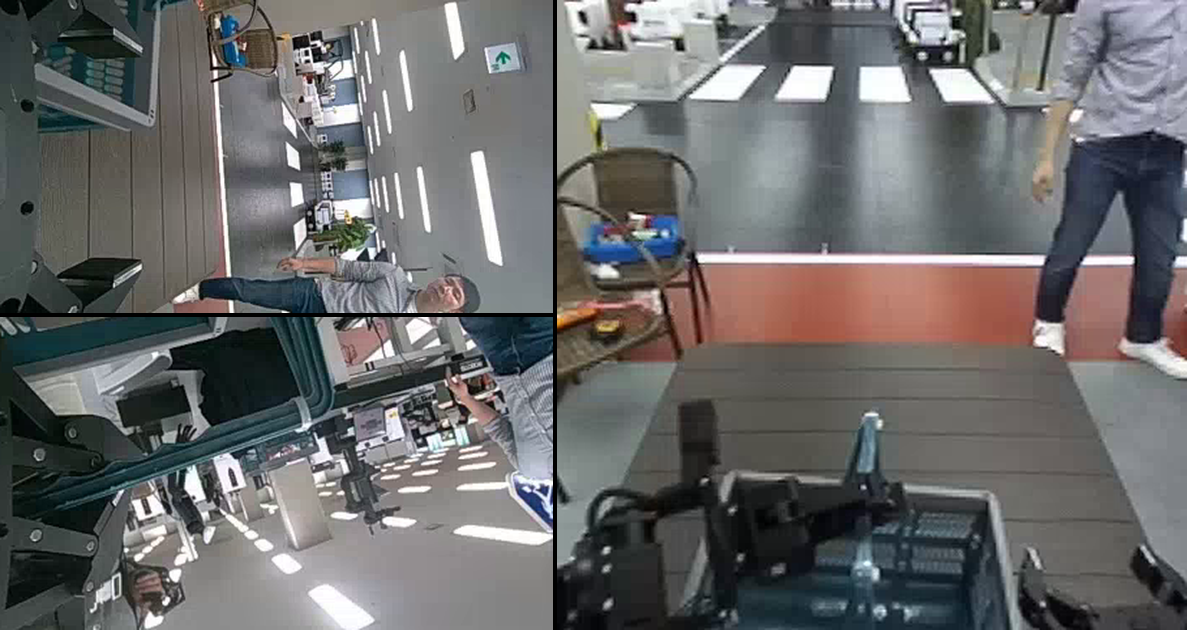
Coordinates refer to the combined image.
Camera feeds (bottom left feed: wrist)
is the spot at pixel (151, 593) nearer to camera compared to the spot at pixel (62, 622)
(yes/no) No
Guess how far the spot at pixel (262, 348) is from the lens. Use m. Approximately 2.4 m
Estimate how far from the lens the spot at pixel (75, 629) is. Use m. Approximately 0.8 m
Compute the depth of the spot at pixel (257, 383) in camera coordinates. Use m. Approximately 2.4 m
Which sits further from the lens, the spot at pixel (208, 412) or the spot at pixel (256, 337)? The spot at pixel (208, 412)
